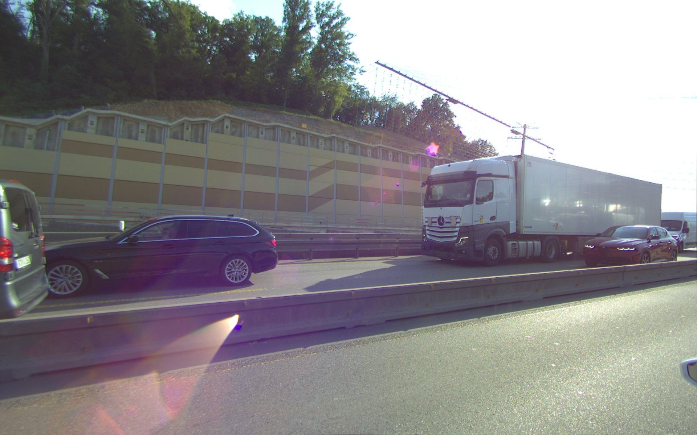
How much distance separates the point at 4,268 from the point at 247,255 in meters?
4.46

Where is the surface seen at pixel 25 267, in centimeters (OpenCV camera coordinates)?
(-357, 50, 393)

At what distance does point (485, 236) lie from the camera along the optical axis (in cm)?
1258

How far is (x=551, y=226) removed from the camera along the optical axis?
48.2 ft

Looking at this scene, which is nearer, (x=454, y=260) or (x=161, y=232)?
(x=161, y=232)

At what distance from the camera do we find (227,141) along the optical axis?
48.9 meters

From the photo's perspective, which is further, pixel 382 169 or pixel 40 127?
pixel 382 169

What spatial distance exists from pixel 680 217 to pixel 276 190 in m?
43.4

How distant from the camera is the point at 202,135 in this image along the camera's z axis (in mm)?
47433

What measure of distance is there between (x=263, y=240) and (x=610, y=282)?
8605 mm

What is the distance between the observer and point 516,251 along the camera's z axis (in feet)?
44.3

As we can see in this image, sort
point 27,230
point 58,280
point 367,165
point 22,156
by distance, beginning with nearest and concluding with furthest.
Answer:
point 27,230 → point 58,280 → point 22,156 → point 367,165

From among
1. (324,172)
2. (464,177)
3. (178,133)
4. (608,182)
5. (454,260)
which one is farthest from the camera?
(324,172)

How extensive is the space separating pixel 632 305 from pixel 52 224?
9064mm

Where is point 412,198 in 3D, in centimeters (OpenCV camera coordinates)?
(1176, -404, 6798)

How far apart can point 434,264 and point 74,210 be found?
9.73m

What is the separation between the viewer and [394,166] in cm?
6617

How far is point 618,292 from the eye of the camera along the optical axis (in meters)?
7.79

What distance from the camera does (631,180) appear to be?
18.8 metres

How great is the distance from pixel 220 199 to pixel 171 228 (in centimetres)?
4225

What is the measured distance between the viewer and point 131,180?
4176 cm

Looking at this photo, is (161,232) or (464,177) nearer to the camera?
(161,232)

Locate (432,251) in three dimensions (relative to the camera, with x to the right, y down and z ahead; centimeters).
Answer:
(299, 112, 1307)
